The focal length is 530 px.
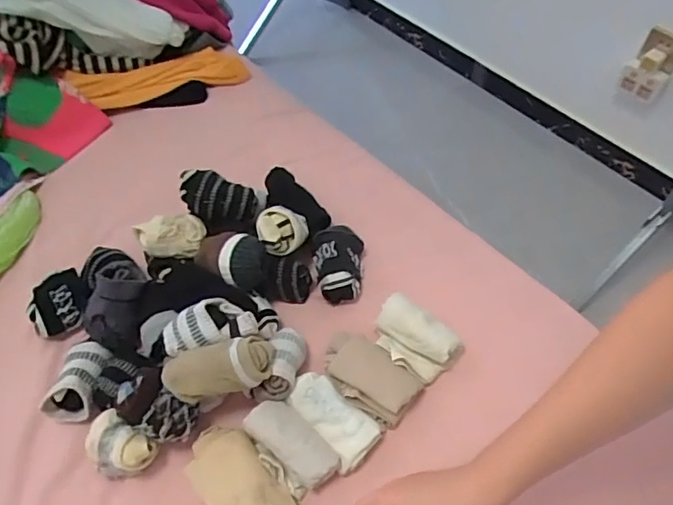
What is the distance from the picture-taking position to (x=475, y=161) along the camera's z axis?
1.65 metres

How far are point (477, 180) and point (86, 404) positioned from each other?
4.409 feet

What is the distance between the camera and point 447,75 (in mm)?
1684

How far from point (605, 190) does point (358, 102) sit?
0.76 metres

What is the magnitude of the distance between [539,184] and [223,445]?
1.36 metres

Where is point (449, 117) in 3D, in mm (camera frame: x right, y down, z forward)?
(356, -427, 1659)

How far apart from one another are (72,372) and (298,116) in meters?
0.51

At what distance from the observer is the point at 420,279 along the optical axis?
2.248 ft

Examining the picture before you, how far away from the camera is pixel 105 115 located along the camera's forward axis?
33.25 inches

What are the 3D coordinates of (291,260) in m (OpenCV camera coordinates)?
(-0.056, 0.009, 0.648)

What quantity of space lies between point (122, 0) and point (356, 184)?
477 millimetres

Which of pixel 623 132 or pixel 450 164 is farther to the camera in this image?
pixel 450 164

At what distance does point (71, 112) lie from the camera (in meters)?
0.82

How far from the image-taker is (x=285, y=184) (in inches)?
27.98

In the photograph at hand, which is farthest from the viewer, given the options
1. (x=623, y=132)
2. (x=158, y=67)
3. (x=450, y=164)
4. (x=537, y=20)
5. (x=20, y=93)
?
(x=450, y=164)

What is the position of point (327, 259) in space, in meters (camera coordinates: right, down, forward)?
(-0.011, 0.008, 0.623)

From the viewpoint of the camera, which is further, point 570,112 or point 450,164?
point 450,164

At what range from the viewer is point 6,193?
74.5 cm

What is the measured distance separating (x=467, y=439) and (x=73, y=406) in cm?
48.1

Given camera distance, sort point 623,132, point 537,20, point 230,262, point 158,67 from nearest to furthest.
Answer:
point 230,262, point 158,67, point 537,20, point 623,132

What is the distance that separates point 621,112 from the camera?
4.371 ft

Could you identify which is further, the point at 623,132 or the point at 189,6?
the point at 623,132

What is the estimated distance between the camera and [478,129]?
5.475 ft
